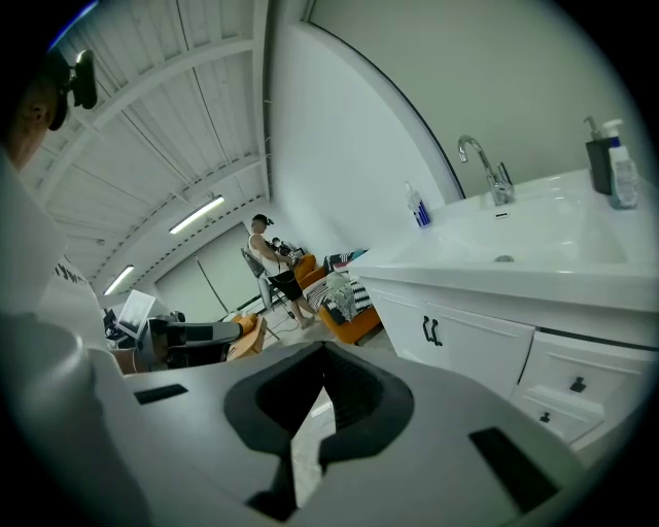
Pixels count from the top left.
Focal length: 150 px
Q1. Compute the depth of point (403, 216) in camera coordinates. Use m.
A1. 0.868 m.

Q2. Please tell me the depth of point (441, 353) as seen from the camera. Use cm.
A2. 44.5 cm.

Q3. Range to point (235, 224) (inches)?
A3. 141.9 in.

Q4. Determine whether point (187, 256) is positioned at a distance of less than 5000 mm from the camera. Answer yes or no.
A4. Yes.

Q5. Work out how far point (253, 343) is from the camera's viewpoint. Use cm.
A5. 132.6 cm.

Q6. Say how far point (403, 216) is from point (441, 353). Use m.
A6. 0.750 m.

